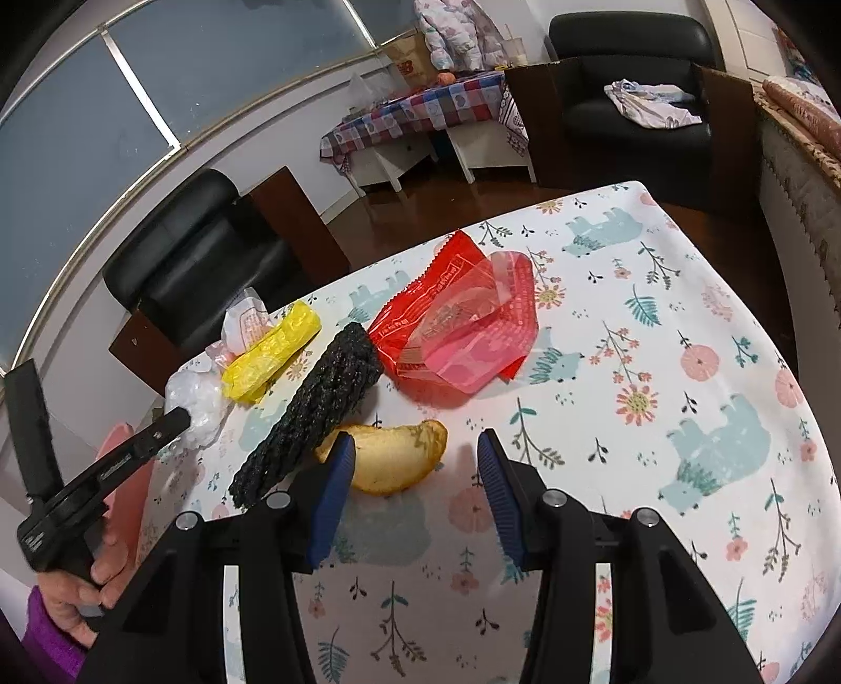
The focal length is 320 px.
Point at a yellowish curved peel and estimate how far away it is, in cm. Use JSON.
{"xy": [389, 463], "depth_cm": 14.1}
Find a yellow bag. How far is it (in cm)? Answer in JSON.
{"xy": [270, 350], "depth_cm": 22.3}
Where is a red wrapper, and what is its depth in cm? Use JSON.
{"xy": [457, 327], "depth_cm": 16.6}
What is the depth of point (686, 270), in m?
0.140
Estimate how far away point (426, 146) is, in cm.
178.4
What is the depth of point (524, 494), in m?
0.081
